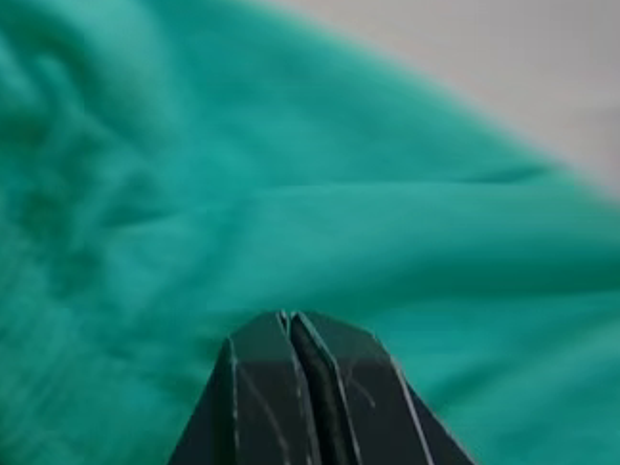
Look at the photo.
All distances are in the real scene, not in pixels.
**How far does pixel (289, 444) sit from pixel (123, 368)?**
About 3 centimetres.

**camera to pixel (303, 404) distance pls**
Around 7 centimetres.

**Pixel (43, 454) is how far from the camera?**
It's about 7 centimetres away.

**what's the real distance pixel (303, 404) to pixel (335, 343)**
Around 1 centimetre, point to point.

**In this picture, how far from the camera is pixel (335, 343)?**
Around 8 centimetres.

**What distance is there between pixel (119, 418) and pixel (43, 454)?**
My estimate is 1 centimetre.

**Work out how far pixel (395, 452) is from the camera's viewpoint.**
Roughly 7 centimetres.

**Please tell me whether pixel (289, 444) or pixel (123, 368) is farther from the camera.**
The more distant is pixel (123, 368).

